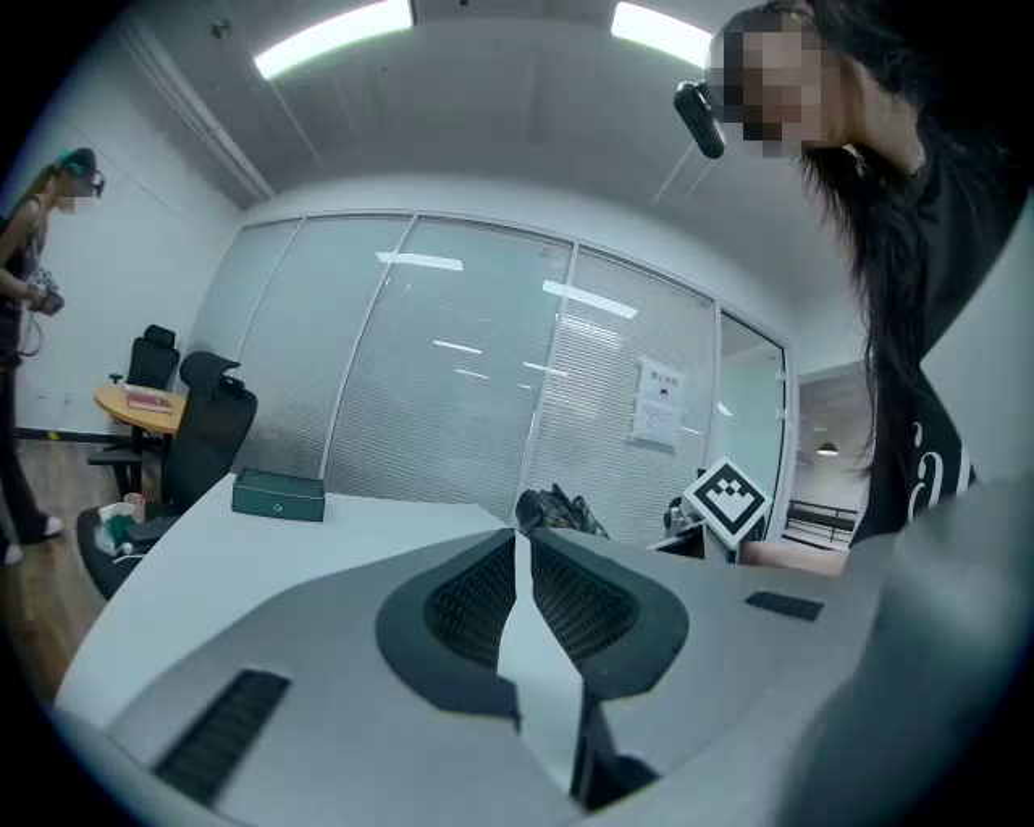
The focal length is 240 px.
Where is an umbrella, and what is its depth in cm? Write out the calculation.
Position in the image: (559, 509)
Opposite edges: (516, 509), (590, 511)
Apparent size = sqrt((590 - 516)^2 + (511 - 509)^2) = 74 px
Actual size: about 7.7 cm
Distance = focal length * actual size / apparent size = 240 * 7.7 / 74 = 25.0 cm
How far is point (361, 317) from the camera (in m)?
1.226
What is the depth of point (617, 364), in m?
1.289
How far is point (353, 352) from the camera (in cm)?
119.7
